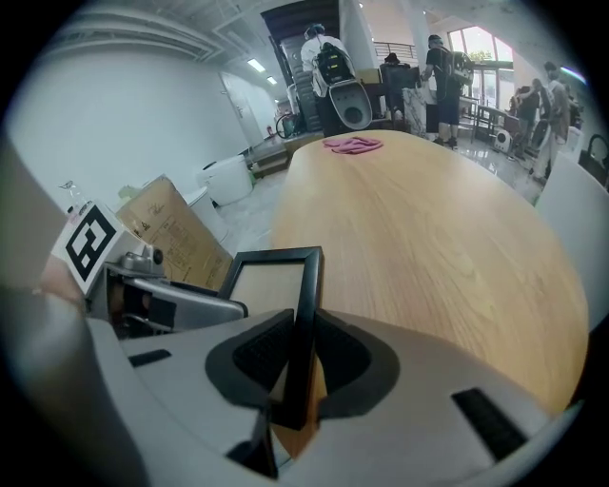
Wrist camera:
Estimate the true distance between point (378,171) and point (243,152).
Approximately 127.7 inches.
Which is more close to camera, point (378,171) or point (243,152)?
Point (378,171).
i need the depth for point (276,146)
Approximately 89.8 inches.
Point (211,312) is less than 9.7 inches from camera, true?
Yes.
the camera and point (309,248) less than 2 inches apart?
No.
Could you tell me how far apart point (276,146) and point (284,243) really are?
Approximately 108.5 inches.
Check which of point (241,249) and point (284,243) is farther from the camera.
Point (241,249).
